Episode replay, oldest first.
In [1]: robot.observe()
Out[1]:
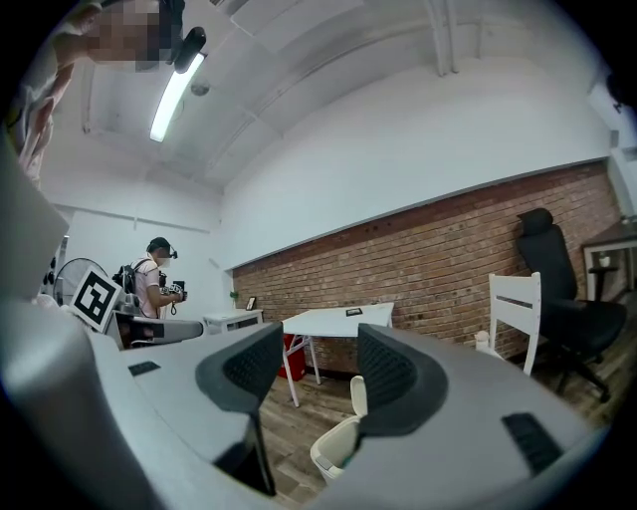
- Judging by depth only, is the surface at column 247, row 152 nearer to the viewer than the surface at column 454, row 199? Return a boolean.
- false
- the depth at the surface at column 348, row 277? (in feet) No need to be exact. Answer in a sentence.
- The surface at column 348, row 277 has a depth from the camera of 4 feet.
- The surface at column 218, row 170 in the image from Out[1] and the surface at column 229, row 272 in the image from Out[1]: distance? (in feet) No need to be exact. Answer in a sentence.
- From the surface at column 218, row 170 in the image from Out[1] to the surface at column 229, row 272 in the image from Out[1] it is 6 feet.
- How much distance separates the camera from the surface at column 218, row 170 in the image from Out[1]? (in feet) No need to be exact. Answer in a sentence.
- By my estimate, the surface at column 218, row 170 in the image from Out[1] is 7 feet from the camera.
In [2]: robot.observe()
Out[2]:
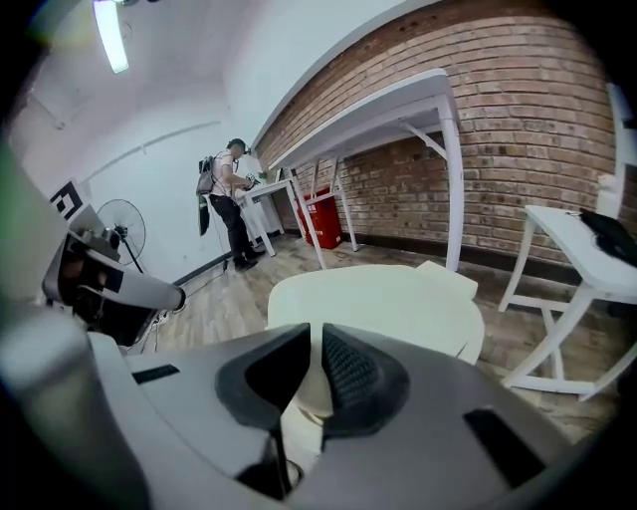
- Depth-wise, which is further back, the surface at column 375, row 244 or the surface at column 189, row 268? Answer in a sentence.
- Looking at the surface at column 375, row 244 and the surface at column 189, row 268, the one further back is the surface at column 189, row 268.
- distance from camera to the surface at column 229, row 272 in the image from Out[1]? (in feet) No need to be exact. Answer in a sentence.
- From where the picture was taken, the surface at column 229, row 272 in the image from Out[1] is about 8 feet away.
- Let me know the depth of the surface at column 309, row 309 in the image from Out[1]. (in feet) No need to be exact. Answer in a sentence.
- The z-distance from the camera to the surface at column 309, row 309 in the image from Out[1] is 5 feet.
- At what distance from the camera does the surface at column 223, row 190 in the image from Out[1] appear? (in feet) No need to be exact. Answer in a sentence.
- The surface at column 223, row 190 in the image from Out[1] is at a depth of 9 feet.
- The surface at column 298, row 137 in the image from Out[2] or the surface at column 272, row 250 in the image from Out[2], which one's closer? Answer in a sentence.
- For the surface at column 272, row 250 in the image from Out[2] versus the surface at column 298, row 137 in the image from Out[2], closer to the camera is the surface at column 298, row 137 in the image from Out[2].
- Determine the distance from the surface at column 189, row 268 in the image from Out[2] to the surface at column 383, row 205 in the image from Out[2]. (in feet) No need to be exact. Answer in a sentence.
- The straight-line distance between the surface at column 189, row 268 in the image from Out[2] and the surface at column 383, row 205 in the image from Out[2] is 8 feet.
